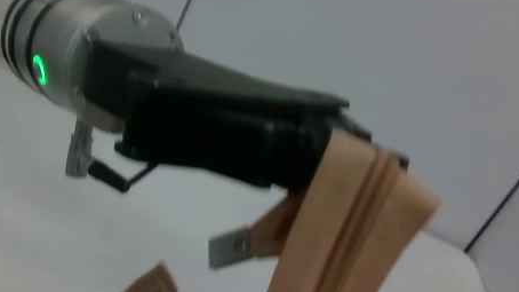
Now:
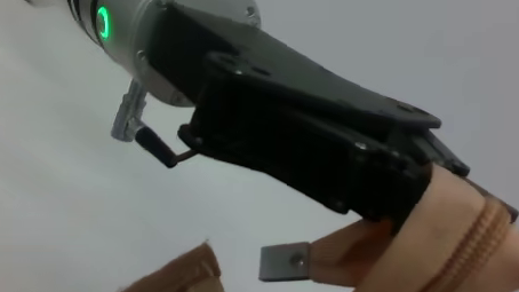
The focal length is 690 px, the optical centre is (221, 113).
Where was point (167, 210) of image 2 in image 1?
[135, 252]
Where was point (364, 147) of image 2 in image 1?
[271, 127]
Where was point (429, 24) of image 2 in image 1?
[359, 39]
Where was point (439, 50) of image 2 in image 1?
[373, 62]
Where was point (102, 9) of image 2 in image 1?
[36, 58]
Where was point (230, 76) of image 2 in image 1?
[149, 88]
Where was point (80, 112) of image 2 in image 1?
[37, 171]
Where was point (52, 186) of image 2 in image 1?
[16, 245]
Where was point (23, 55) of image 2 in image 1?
out of view
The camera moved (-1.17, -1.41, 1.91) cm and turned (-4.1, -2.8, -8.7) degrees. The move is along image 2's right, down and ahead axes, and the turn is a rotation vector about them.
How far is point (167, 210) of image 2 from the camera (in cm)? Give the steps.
Match in image 1: (135, 252)
Lens distortion: small
Without the rotation = (135, 252) rotated by (4.1, 2.8, 8.7) degrees = (154, 189)
Parallax in y = 189 − 210 = -21 px
Pixels from centre = 189 − 113 = 76 px
Depth = (focal length × move down − pixels from centre × move ahead) ÷ parallax = (690 × (-1.41) − 76 × 1.91) ÷ (-21) = (-972.9 − 145.16) ÷ (-21) = -1118.06 ÷ (-21) = 53.2 cm
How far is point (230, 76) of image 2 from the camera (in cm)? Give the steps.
Match in image 1: (149, 88)
Lens distortion: small
Without the rotation = (149, 88) rotated by (4.1, 2.8, 8.7) degrees = (191, 31)
Parallax in y = 31 − 76 = -45 px
Pixels from centre = 31 − 113 = -82 px
Depth = (focal length × move down − pixels from centre × move ahead) ÷ parallax = (690 × (-1.41) − (-82) × 1.91) ÷ (-45) = (-972.9 − (-156.62)) ÷ (-45) = -816.28 ÷ (-45) = 18.1 cm
